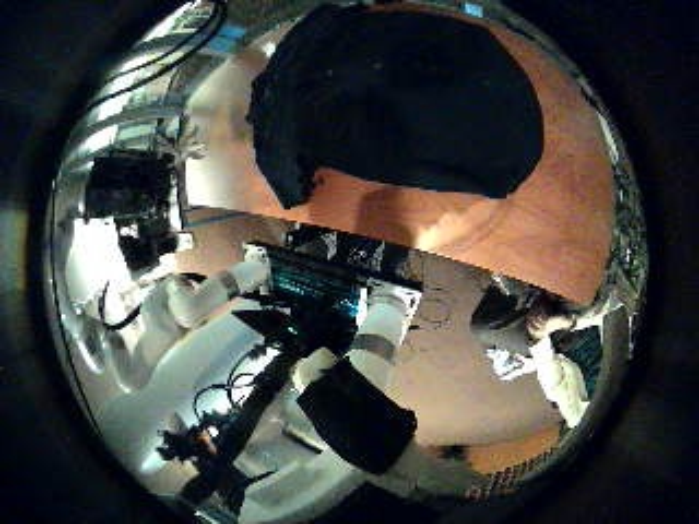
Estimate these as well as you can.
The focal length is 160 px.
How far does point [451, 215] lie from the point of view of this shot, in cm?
I'd say 23.3 centimetres.

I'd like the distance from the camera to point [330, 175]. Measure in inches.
The depth is 11.6 inches.

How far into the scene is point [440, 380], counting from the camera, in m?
1.282 metres, roughly.

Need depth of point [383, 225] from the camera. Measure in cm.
Estimated at 28.7 centimetres.

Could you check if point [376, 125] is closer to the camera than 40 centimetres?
Yes

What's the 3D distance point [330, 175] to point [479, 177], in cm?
Roughly 25.5 centimetres.

